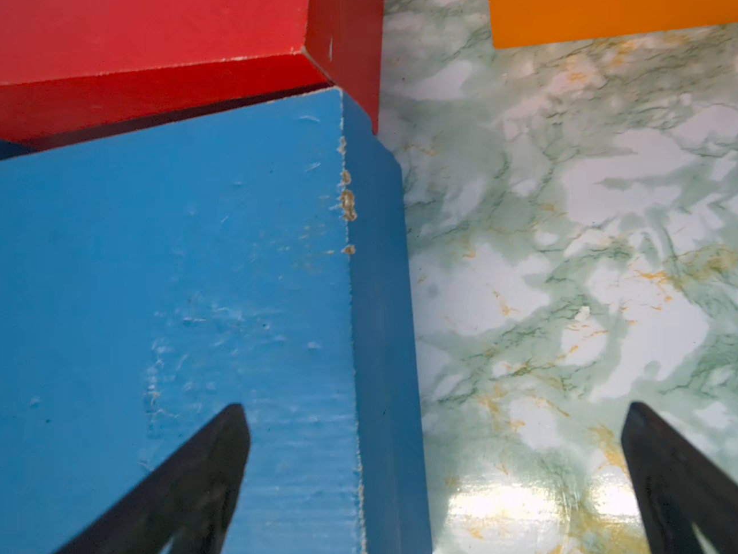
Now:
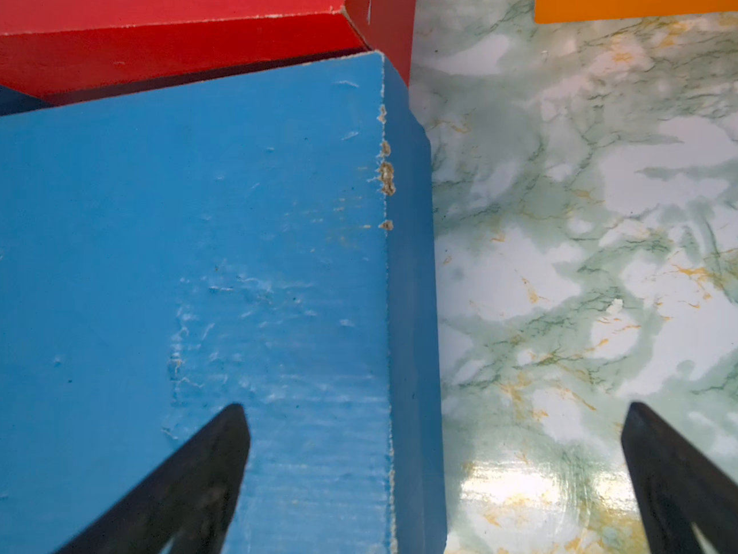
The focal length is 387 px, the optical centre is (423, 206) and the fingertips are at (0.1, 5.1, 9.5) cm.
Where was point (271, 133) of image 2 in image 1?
[238, 168]
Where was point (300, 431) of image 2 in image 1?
[272, 454]
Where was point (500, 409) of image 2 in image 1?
[478, 422]
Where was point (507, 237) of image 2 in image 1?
[477, 253]
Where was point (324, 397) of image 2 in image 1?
[294, 418]
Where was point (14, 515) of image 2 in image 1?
out of view
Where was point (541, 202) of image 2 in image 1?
[508, 217]
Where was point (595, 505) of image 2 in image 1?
[574, 511]
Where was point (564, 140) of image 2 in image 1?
[527, 157]
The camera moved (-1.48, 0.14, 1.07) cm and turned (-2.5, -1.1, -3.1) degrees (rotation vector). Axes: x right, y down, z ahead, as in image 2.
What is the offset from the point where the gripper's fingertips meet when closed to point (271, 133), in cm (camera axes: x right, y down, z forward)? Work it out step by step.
Match in image 1: (238, 168)
Lens distortion: small
Without the rotation = (238, 168) rotated by (2.5, 1.1, 3.1) degrees = (249, 142)
Parallax in x = 249 - 271 = -22 px
Pixels from centre = 249 - 423 = -174 px
Depth = (focal length * move right - pixels from centre * move ahead) / parallax = (387 * (-1.48) - (-174) * 1.07) / (-22) = (-572.76 - (-186.18)) / (-22) = -386.58 / (-22) = 17.6 cm
Right of the camera: about -7.0 cm
Down from the camera: about -3.1 cm
From the fingertips = (right, down, depth) - fingertips = (-7.0, -3.1, 17.6) - (0.1, 5.1, 9.5) = (-7.1, -8.2, 8.1) cm
Between the fingers? no
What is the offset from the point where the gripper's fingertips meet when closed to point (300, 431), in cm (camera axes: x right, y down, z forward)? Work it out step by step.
Match in image 1: (272, 454)
Lens distortion: small
Without the rotation = (272, 454) rotated by (2.5, 1.1, 3.1) degrees = (272, 421)
Parallax in x = 272 - 300 = -28 px
Pixels from centre = 272 - 423 = -151 px
Depth = (focal length * move right - pixels from centre * move ahead) / parallax = (387 * (-1.48) - (-151) * 1.07) / (-28) = (-572.76 - (-161.57)) / (-28) = -411.19 / (-28) = 14.7 cm
Right of the camera: about -4.7 cm
Down from the camera: about 8.0 cm
From the fingertips = (right, down, depth) - fingertips = (-4.7, 8.0, 14.7) - (0.1, 5.1, 9.5) = (-4.8, 2.9, 5.2) cm
Between the fingers? no
